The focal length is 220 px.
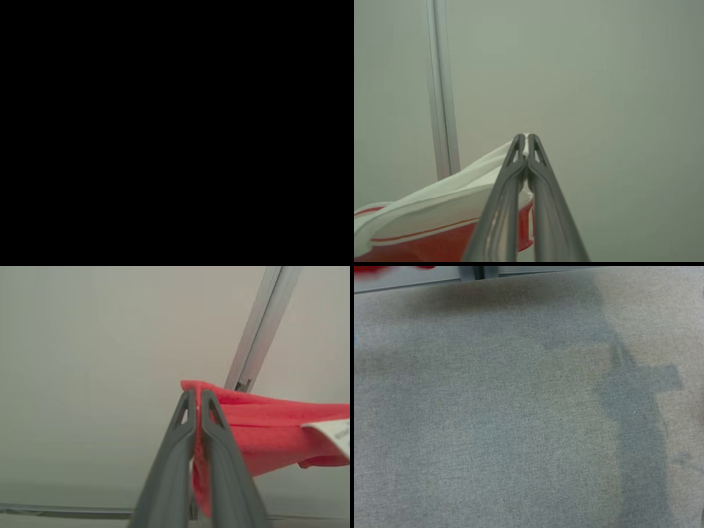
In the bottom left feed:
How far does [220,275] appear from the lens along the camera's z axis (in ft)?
1.195

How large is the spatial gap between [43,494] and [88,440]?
20.1cm

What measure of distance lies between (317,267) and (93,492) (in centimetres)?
70.9

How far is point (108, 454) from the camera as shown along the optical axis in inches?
20.67

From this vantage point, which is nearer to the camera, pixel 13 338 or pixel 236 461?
pixel 236 461

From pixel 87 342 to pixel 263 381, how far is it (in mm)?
370

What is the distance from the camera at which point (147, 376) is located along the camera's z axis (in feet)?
1.458

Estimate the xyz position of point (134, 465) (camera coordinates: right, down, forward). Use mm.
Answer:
(-94, 163, 545)

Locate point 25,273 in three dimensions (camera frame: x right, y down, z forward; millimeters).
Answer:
(-244, -202, 360)

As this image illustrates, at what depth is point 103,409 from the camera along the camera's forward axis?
1.557 ft

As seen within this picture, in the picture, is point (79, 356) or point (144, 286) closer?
point (144, 286)

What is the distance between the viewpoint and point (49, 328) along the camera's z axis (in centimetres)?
39.9

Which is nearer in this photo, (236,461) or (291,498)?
(236,461)

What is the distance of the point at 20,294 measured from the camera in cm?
37.3

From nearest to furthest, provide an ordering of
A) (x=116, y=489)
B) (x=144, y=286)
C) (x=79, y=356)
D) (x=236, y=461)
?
(x=236, y=461), (x=144, y=286), (x=79, y=356), (x=116, y=489)

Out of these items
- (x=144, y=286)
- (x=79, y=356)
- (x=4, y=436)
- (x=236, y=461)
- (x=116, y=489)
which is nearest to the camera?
(x=236, y=461)

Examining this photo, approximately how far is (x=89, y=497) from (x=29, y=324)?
1.391 feet

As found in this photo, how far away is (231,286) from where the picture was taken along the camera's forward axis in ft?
1.222

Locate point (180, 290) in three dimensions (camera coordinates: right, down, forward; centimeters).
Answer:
(1.0, -19.2, 37.5)

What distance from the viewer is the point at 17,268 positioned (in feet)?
1.168

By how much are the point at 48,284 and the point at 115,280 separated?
10.9cm

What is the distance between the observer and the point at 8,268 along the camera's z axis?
1.166 ft

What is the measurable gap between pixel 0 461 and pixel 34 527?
29.3cm
